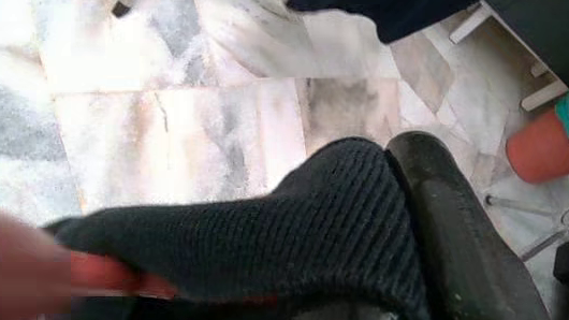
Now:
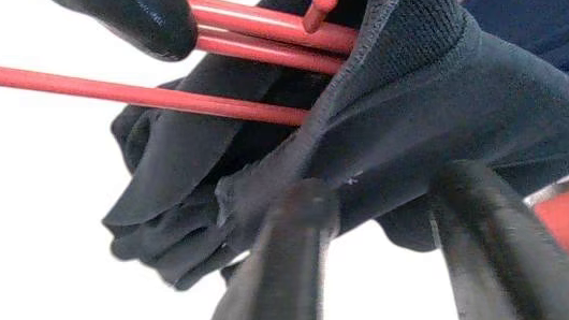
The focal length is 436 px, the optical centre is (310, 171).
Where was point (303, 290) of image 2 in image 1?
on the gripper
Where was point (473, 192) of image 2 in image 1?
on the gripper
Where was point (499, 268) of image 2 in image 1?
on the gripper
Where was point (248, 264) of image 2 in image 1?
on the gripper
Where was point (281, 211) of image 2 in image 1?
on the gripper
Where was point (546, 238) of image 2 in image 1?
on the gripper
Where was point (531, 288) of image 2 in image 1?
on the gripper
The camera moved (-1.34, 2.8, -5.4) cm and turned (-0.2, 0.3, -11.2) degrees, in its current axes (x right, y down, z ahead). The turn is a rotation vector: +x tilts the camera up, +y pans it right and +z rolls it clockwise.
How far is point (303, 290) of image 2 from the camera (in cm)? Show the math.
Match in image 1: it moves with the camera, so can't triangulate
Estimated depth ≈ 6.1 cm
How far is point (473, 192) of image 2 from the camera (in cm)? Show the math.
Match in image 1: it moves with the camera, so can't triangulate
Estimated depth ≈ 8.1 cm
